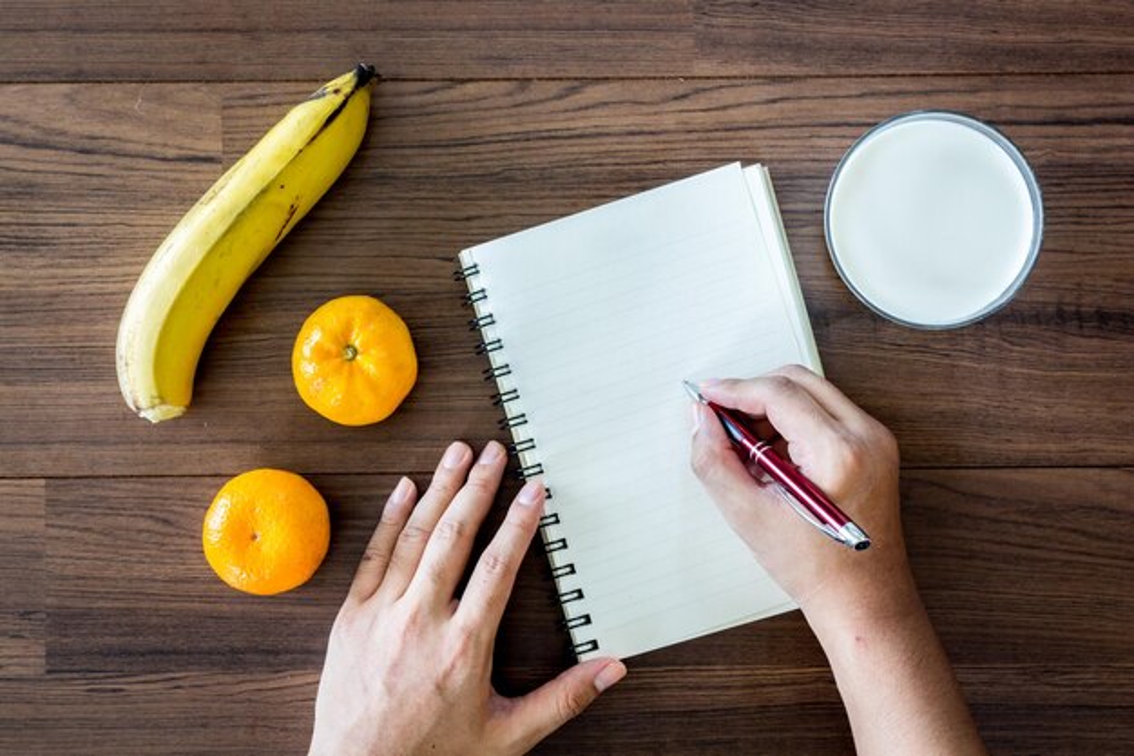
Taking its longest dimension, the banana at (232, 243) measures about 0.19 m.
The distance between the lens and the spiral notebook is 0.76 m.
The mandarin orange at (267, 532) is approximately 0.06 m in width.
